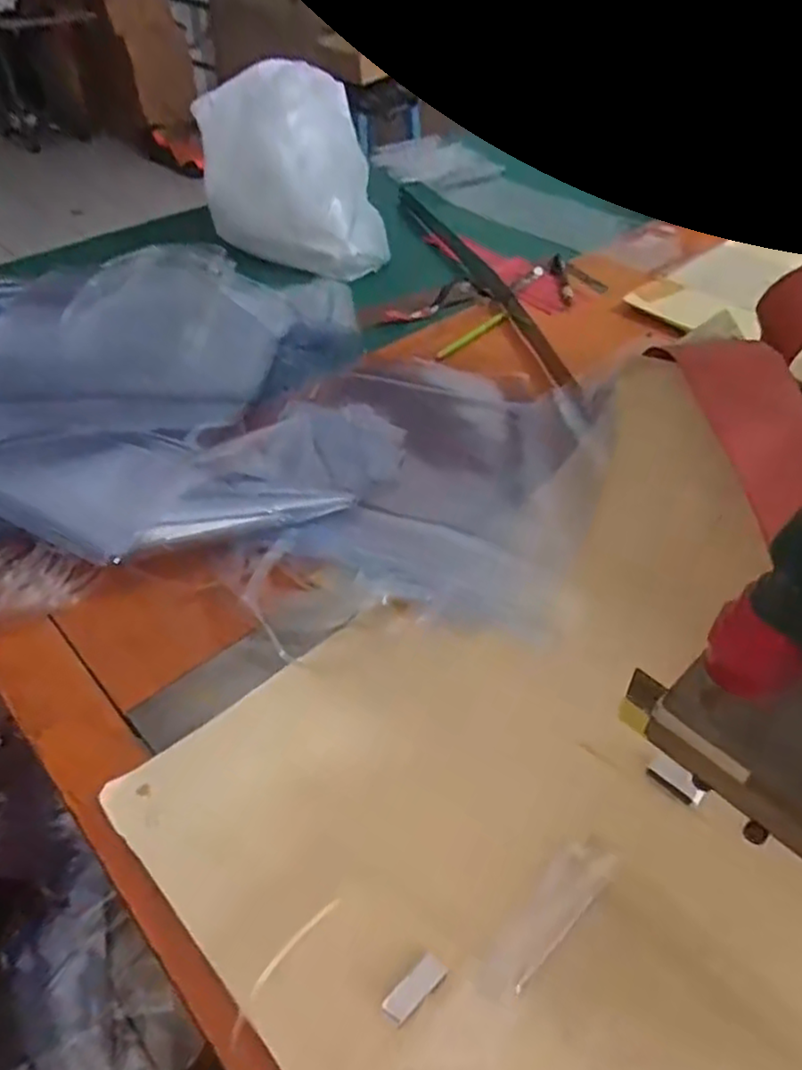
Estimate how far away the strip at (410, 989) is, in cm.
31.4
